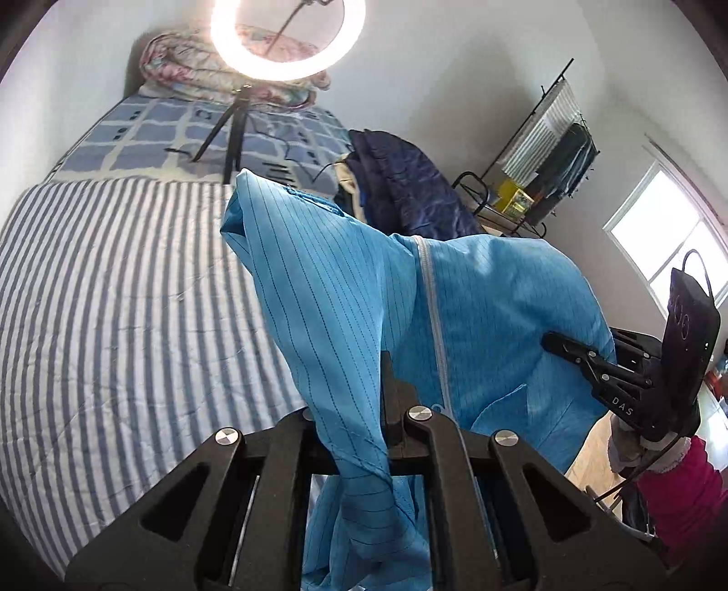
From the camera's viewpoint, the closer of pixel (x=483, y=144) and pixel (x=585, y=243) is pixel (x=483, y=144).
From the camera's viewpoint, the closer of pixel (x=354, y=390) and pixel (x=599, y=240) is pixel (x=354, y=390).
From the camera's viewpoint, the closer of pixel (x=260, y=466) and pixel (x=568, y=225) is pixel (x=260, y=466).
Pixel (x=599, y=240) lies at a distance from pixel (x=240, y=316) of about 3.45 metres.
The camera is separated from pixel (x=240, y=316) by 0.33 metres.
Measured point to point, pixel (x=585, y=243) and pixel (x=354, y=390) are 3.48 metres apart.
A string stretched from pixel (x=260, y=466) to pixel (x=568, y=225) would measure 3.53 metres.
